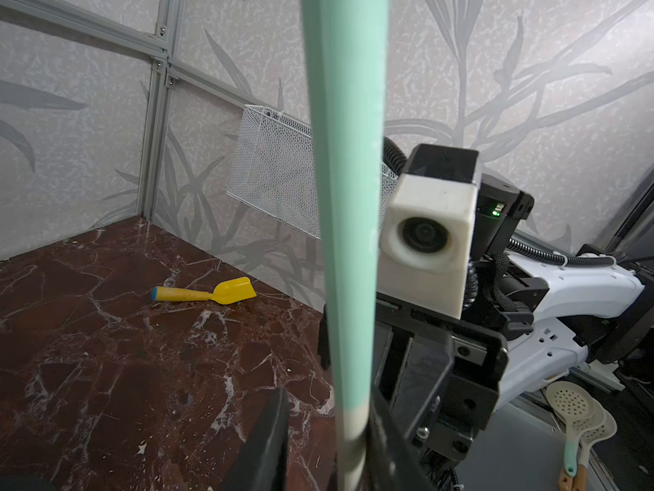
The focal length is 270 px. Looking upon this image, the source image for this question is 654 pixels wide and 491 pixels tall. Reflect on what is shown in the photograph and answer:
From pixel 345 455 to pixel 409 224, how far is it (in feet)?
0.251

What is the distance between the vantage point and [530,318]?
23.5cm

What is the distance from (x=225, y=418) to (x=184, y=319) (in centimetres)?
19.9

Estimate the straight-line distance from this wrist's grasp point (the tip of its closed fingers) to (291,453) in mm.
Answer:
405

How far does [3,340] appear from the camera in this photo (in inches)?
15.13

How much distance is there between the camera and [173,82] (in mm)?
655

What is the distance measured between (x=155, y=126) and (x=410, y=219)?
77.7 centimetres

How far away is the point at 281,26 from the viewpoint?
577 mm

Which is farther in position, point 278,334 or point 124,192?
point 124,192

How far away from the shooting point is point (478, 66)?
52.8 cm

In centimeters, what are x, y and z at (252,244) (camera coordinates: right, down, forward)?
(-20.6, -0.4, 76.3)

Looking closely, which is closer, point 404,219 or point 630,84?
point 404,219

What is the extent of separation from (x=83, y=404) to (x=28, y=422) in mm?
48

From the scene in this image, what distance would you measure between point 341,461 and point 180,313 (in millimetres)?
543

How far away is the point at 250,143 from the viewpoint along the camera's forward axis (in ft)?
1.855

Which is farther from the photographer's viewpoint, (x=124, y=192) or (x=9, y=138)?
(x=124, y=192)

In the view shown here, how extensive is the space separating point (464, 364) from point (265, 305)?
1.816ft

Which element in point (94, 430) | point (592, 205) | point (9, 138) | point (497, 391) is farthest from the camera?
point (592, 205)

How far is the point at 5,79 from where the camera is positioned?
1.367ft

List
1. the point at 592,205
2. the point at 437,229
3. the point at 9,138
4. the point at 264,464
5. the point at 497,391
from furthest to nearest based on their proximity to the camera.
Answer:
the point at 592,205 > the point at 9,138 > the point at 497,391 > the point at 437,229 > the point at 264,464

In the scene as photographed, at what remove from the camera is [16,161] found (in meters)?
0.471

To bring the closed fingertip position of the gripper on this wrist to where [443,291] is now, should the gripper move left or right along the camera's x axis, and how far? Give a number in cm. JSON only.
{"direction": "right", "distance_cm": 5.9}

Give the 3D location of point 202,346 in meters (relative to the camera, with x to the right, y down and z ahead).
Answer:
(-0.225, 0.171, 0.501)

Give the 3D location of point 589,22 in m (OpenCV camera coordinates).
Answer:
(0.459, -0.365, 0.475)

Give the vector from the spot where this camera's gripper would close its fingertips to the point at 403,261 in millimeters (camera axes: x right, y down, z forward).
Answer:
(32, -43, 23)

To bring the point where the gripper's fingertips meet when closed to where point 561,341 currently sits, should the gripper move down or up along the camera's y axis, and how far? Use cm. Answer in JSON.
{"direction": "down", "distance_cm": 6.8}

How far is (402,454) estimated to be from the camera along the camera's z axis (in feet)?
0.213
